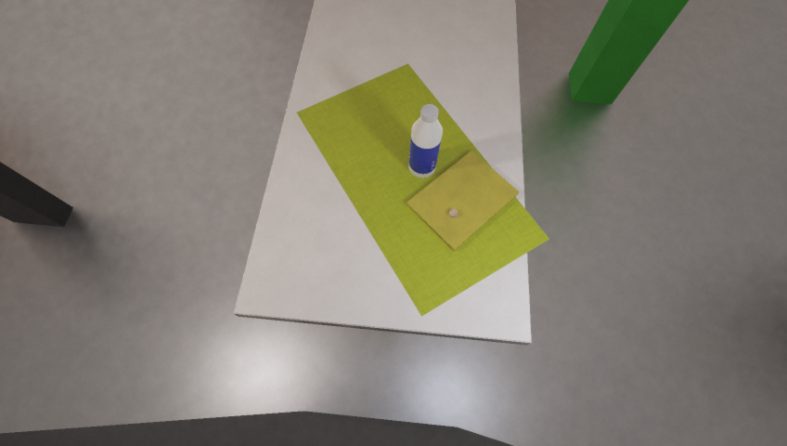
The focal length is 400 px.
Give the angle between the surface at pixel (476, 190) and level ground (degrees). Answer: 0
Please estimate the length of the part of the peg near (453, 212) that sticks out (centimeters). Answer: 0.7
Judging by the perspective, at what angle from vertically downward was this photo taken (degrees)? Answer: 24
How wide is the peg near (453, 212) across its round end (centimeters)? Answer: 1.7
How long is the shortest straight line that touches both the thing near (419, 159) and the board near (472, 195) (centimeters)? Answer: 1.7
